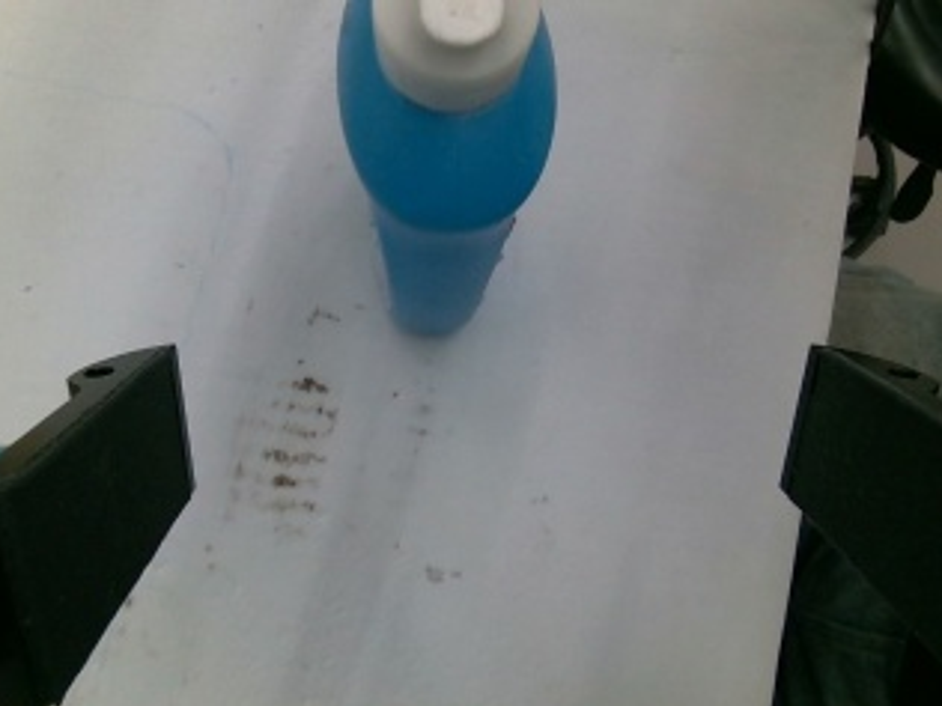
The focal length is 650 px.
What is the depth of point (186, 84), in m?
0.32
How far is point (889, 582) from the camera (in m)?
0.08
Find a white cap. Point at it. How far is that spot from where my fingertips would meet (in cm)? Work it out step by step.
Where the fingertips would meet: pixel (484, 401), depth ≈ 11.4 cm
White cap: pixel (454, 43), depth ≈ 11.5 cm
Forward = object depth − fingertip depth = 11.5 − 11.4 = 0.1 cm
Right of the fingertips ≈ -0.5 cm
Down from the fingertips ≈ -6.4 cm
Total distance = √(forward² + right² + down²) = √(0.1² + (-0.5)² + (-6.4)²) = 6.4 cm
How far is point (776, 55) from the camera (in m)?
0.33
